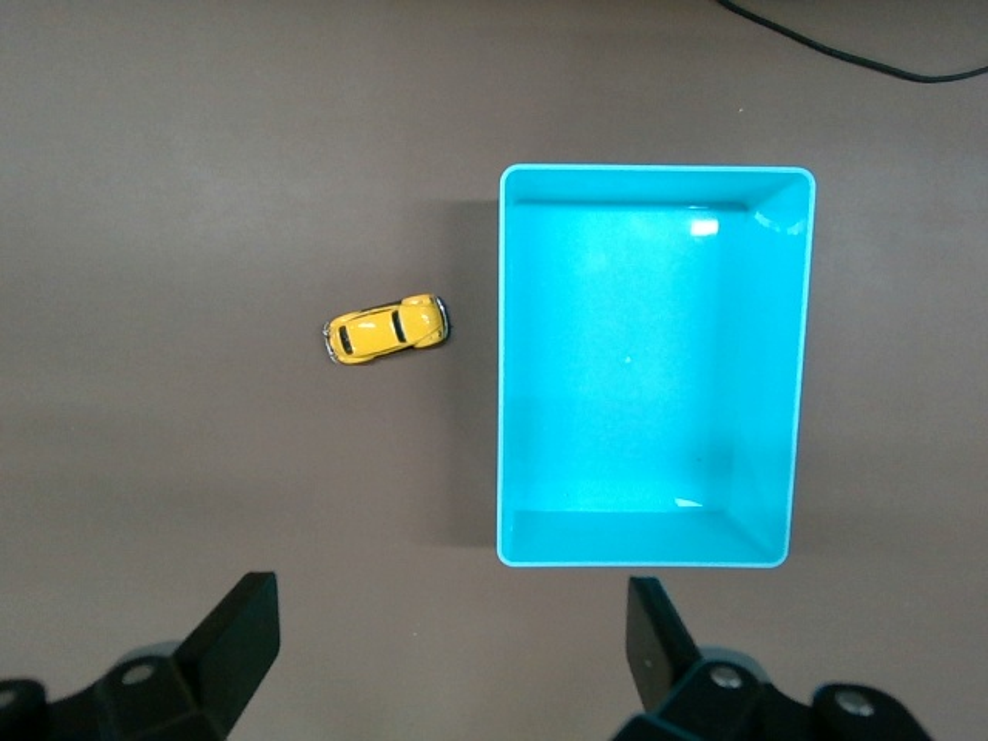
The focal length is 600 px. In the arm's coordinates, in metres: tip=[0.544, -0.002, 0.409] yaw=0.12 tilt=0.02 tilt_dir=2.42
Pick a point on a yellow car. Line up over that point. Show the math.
Yellow car: pixel (365, 335)
Where the gripper would land: (488, 392)
Gap right in the image: about -0.109 m
Gap up in the image: about 0.056 m
Image right, in the arm's axes = (cos(yaw), sin(yaw)) = (cos(0.12), sin(0.12)) = (0.993, 0.120)
Image up, in the arm's axes = (-sin(yaw), cos(yaw)) = (-0.120, 0.993)
Move = gap right * image right + gap up * image up = -0.109 * (0.993, 0.120) + 0.056 * (-0.120, 0.993) = (-0.115, 0.043) m
Target = tip + move = (0.544, -0.002) + (-0.115, 0.043) = (0.429, 0.041) m
Length of the move = sqrt((-0.115)^2 + 0.043^2) = 0.123 m
Lined up before the move (within 0.02 m)? 0.123 >= 0.02, so no
